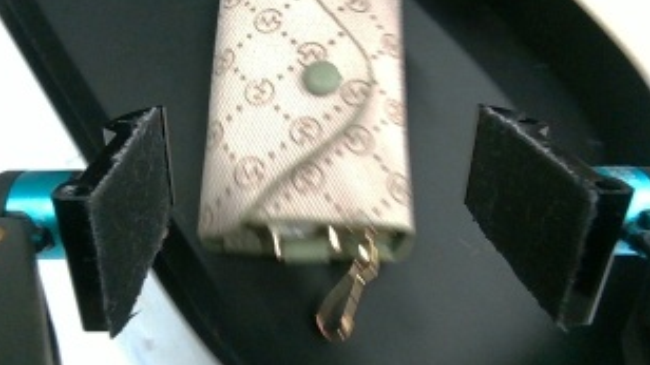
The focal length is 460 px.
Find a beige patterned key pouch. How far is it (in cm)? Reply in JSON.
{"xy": [307, 178], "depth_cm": 11.9}
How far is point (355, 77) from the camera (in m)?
0.125
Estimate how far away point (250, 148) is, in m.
0.121
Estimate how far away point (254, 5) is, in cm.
13.8
